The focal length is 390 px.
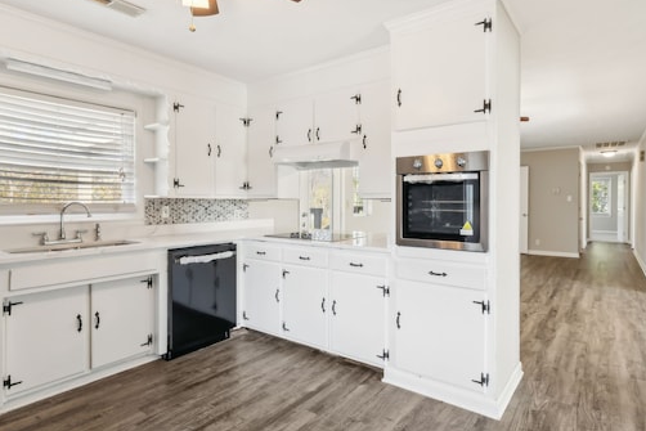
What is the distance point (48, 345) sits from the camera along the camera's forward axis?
2600 mm

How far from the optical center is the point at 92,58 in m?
3.01

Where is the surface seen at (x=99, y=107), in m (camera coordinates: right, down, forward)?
(-1.86, -0.91, 3.33)

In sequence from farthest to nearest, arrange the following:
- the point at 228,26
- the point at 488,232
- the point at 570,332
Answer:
1. the point at 570,332
2. the point at 228,26
3. the point at 488,232

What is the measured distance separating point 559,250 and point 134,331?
8.42 metres

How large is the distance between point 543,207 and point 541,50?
247 inches

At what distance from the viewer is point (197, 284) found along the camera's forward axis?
3351mm

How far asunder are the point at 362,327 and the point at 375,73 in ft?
6.55

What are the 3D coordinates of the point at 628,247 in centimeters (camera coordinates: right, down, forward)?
(790, 83, 974)

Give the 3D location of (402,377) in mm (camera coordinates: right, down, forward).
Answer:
(552, 1115, 2703)

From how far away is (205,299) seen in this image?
3.41 meters

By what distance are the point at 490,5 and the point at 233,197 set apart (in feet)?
9.31

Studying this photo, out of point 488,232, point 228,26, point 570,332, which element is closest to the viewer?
point 488,232

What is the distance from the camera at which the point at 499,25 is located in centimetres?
232

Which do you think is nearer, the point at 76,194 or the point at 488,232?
the point at 488,232

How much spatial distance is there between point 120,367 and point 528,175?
28.1 ft

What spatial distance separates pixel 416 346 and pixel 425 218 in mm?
869

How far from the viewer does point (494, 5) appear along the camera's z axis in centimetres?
223

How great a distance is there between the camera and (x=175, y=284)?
125 inches

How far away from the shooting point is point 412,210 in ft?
8.61

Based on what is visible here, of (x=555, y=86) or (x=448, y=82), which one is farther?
(x=555, y=86)

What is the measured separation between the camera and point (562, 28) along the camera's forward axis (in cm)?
269
